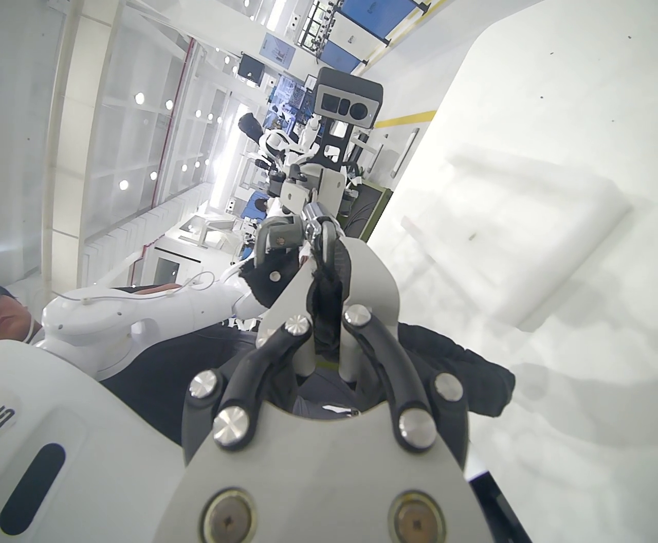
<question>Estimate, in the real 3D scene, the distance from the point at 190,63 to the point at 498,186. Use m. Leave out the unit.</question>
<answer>6.96</answer>
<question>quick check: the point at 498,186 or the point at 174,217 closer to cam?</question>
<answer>point at 498,186</answer>
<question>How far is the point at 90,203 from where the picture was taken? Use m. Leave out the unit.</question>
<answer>3.99</answer>
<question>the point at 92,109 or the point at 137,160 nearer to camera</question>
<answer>point at 92,109</answer>
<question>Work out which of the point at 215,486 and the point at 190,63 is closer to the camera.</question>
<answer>point at 215,486</answer>
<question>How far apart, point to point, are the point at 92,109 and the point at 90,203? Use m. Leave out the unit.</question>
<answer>1.66</answer>
